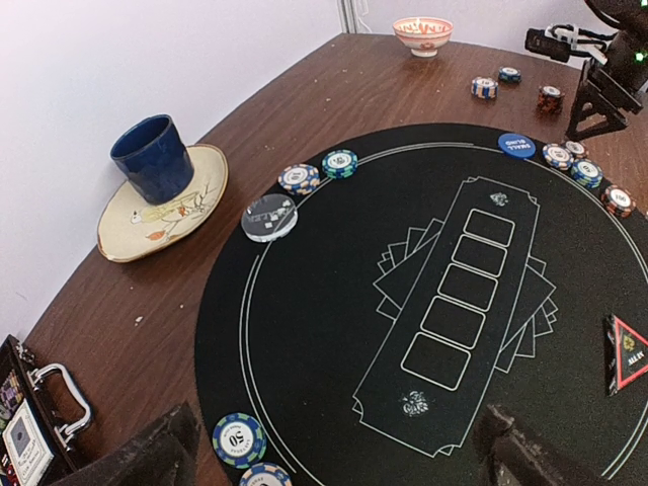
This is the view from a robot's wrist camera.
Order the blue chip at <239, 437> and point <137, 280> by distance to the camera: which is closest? The blue chip at <239, 437>.
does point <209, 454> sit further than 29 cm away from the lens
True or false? False.
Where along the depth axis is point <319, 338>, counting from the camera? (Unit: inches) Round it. 11 in.
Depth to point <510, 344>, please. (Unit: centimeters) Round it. 23 cm.
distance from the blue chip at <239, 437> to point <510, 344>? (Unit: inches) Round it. 8 in.
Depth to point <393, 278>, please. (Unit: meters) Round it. 0.29 m.
